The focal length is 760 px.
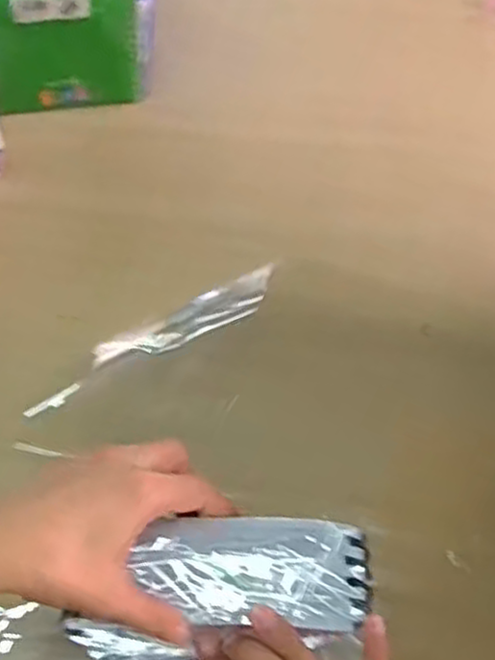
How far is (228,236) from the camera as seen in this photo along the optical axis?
0.782 metres

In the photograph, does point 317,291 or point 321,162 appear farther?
point 321,162

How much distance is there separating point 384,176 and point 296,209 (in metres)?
0.097

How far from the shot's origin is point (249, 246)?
779mm

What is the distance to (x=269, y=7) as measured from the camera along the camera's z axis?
954 mm

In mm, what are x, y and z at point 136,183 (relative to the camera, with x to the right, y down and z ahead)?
(-114, -146, 797)

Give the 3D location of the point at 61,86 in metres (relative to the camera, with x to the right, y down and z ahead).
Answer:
(-0.184, -0.235, 0.778)

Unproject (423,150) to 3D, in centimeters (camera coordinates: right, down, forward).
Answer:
(17.7, -17.9, 84.6)

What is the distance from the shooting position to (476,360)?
2.210ft

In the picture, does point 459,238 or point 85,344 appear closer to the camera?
point 85,344

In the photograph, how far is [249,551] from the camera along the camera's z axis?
389 mm

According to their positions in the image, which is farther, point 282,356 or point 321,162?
point 321,162

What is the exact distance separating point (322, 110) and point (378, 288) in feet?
0.892

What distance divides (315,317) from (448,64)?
1.258ft

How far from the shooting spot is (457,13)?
94.8cm

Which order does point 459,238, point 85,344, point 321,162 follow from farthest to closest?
point 321,162 > point 459,238 > point 85,344

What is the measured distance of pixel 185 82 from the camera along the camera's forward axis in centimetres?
88.4

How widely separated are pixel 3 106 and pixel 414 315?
0.446 meters

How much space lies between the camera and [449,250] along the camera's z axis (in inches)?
29.51

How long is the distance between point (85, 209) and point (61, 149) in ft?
0.248

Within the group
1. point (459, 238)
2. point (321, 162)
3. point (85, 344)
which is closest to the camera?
point (85, 344)

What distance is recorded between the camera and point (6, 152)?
75.1cm

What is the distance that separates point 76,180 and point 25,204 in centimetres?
6.2
